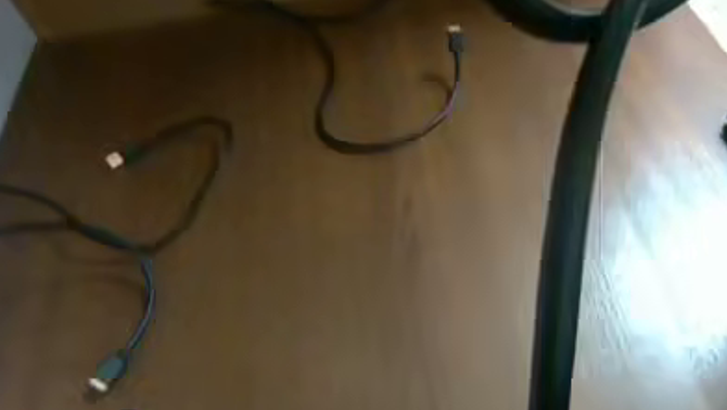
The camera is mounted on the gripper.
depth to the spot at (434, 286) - 0.50 m
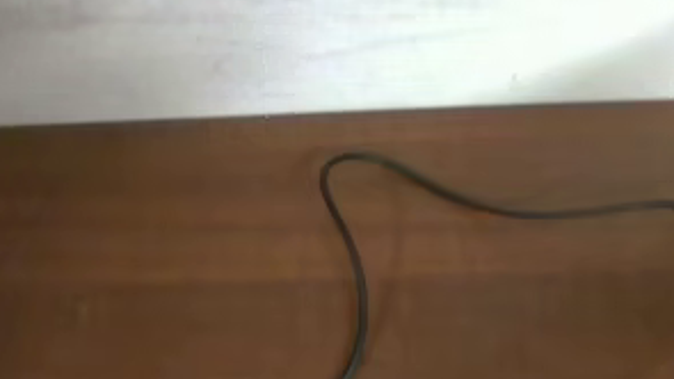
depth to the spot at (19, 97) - 0.69 m
